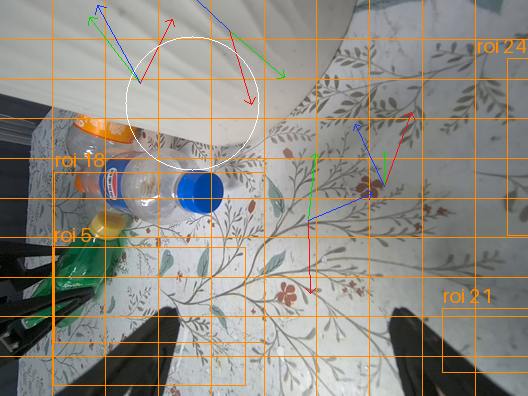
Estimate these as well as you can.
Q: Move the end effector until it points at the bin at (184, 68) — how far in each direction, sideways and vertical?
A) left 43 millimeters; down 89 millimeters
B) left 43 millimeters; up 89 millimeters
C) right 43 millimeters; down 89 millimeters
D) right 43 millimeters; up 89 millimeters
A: B)
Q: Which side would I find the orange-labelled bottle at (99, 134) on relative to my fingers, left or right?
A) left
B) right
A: A)
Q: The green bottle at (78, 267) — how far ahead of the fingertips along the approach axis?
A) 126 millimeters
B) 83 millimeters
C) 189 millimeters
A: A)
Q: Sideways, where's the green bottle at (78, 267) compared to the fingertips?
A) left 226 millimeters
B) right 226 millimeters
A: A)
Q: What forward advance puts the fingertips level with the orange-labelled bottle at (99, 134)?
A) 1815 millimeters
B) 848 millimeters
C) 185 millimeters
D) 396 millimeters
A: C)
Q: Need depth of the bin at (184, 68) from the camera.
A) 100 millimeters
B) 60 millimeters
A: A)
